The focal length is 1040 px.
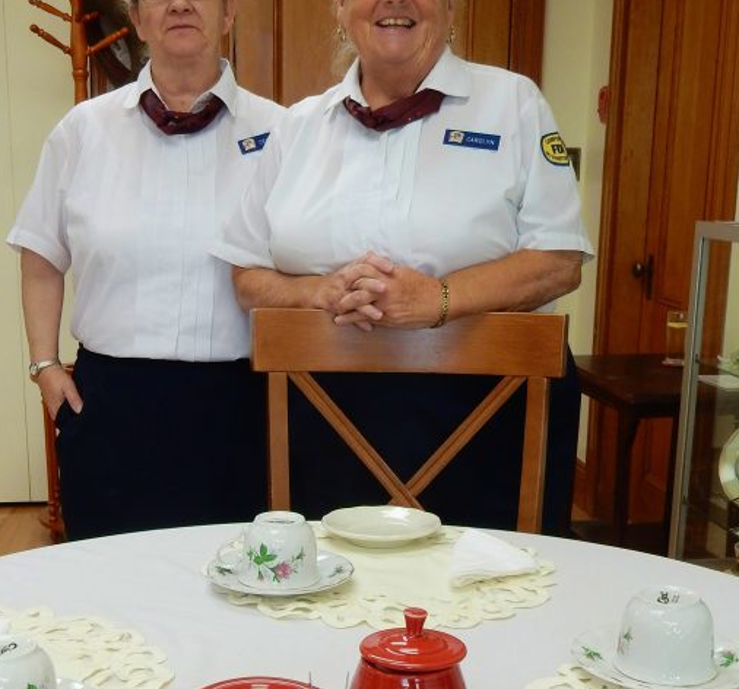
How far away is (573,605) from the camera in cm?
105

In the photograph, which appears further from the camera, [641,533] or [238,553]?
[641,533]

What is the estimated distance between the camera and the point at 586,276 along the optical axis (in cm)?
360

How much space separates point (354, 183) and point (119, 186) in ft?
1.78

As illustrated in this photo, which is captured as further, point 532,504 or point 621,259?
point 621,259

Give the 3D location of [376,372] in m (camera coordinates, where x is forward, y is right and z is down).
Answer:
(1.58, 0.01, 0.04)

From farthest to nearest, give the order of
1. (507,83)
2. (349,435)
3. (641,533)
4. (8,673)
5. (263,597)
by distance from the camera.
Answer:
(641,533) → (507,83) → (349,435) → (263,597) → (8,673)

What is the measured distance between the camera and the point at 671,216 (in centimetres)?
316

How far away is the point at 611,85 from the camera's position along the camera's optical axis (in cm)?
332

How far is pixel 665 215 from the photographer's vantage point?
3203 millimetres

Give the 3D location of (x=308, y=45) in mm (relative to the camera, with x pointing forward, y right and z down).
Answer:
(3426, -197, -967)

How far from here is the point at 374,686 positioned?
0.76 metres

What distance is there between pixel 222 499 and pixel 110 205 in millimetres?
604

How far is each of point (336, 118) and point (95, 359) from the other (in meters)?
0.68

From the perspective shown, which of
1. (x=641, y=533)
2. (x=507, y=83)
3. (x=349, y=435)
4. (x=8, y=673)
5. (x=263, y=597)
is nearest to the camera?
(x=8, y=673)

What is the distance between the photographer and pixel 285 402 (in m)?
1.51

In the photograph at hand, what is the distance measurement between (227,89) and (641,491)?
6.60 feet

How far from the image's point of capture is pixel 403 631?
0.79 metres

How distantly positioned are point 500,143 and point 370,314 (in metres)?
0.42

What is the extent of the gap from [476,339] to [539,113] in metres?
0.47

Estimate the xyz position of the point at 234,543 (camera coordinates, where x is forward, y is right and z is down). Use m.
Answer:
(1.17, -0.15, 0.22)

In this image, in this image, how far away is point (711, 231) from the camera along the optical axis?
2151 millimetres

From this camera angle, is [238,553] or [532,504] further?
[532,504]
